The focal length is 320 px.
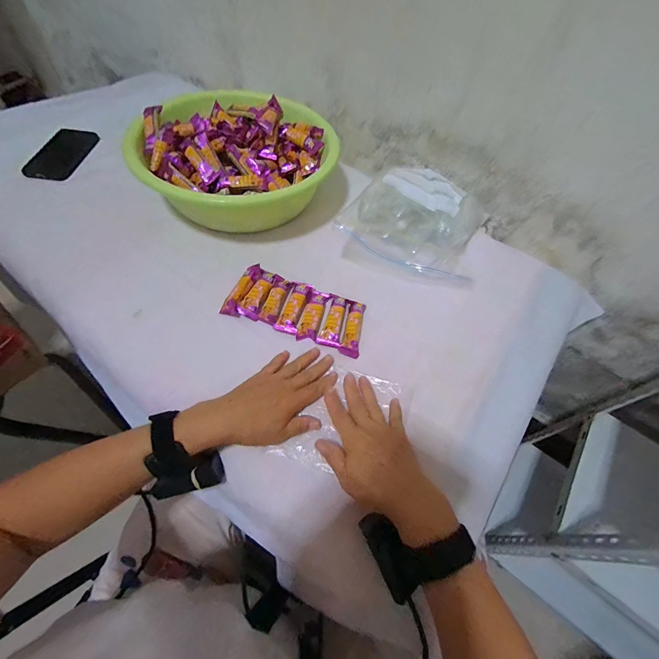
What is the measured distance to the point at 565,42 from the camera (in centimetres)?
41.0

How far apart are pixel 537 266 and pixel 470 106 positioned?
11.44 inches

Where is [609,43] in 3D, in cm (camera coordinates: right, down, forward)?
(34.8, -35.6, 39.3)

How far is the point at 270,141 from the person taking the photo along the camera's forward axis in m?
0.590

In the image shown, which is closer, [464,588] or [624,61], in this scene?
[464,588]

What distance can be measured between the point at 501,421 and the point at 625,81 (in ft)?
1.533

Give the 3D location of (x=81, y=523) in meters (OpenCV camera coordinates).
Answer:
(-0.229, 0.179, 0.293)

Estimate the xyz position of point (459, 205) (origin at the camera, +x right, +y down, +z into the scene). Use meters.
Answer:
(0.212, -0.201, 0.515)

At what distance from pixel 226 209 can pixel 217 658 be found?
1.649 feet

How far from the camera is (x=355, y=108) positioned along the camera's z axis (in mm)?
650

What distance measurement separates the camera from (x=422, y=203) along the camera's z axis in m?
0.518

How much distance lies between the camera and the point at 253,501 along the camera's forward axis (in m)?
0.369

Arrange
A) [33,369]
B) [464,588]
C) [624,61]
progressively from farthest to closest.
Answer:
[33,369] → [624,61] → [464,588]

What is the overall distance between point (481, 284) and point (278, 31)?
2.328 feet

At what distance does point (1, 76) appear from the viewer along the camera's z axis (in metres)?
1.331

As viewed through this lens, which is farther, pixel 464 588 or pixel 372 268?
pixel 372 268

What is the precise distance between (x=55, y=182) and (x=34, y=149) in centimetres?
8.9

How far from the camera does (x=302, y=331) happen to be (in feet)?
1.455

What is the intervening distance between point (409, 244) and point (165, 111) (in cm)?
47.4

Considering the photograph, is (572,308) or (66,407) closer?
(572,308)

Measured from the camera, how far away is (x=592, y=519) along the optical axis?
1.698 feet

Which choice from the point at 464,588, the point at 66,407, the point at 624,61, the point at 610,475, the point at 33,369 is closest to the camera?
the point at 464,588

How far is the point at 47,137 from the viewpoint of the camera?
61.9cm
